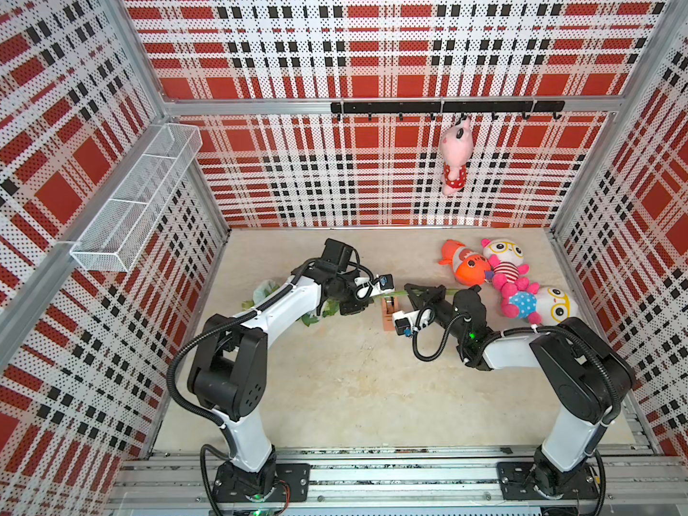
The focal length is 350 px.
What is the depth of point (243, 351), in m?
0.48
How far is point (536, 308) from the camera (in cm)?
96.2
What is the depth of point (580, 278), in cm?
115.9
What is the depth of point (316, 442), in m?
0.81
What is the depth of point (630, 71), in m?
0.87
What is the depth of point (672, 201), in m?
0.79
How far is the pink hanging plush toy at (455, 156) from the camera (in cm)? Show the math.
Edge pixels: (455, 122), (455, 189)
True size ≈ 18.0 cm
Size in pixels = 189 − 122 = 67 px
Depth = focal length × true size ÷ size in pixels = 350 × 18.0 ÷ 67 = 94.0 cm
